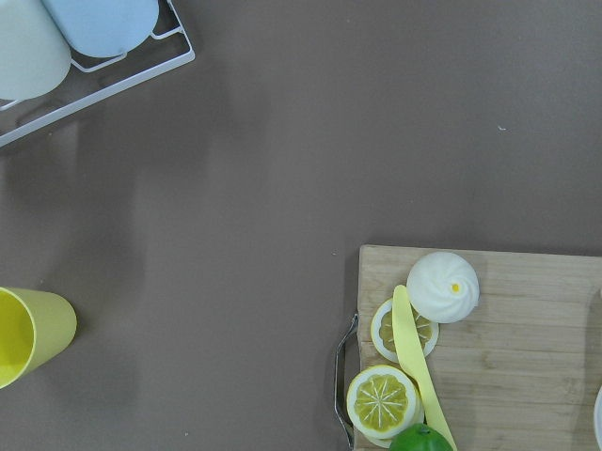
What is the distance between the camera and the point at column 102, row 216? approx. 40.1 cm
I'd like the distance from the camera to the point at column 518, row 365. approx. 37.9 cm
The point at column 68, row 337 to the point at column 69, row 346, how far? approx. 1.9 cm
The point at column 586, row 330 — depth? approx. 38.3 cm
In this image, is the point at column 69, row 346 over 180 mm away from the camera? yes
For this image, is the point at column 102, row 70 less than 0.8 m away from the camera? yes
